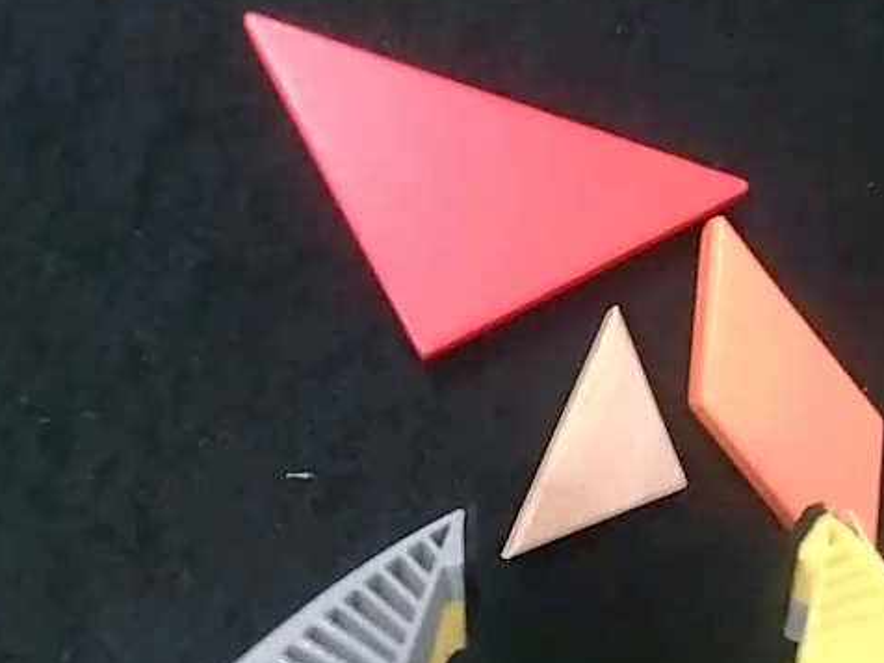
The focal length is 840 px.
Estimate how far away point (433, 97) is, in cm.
15.6
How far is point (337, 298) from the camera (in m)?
0.151
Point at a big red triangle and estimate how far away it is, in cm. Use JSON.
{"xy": [485, 199], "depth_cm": 15.5}
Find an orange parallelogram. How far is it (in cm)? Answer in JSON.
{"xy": [782, 381], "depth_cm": 15.9}
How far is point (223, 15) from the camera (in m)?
0.154
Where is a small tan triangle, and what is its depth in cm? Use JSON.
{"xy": [600, 450], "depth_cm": 15.4}
